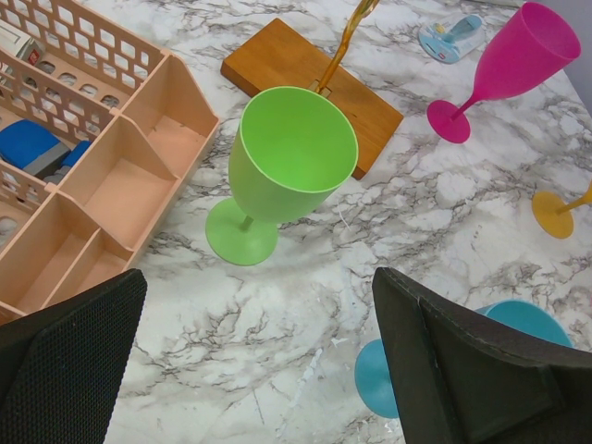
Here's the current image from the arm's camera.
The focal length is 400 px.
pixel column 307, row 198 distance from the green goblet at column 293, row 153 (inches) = 3
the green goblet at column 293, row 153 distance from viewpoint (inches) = 13
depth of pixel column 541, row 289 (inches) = 21
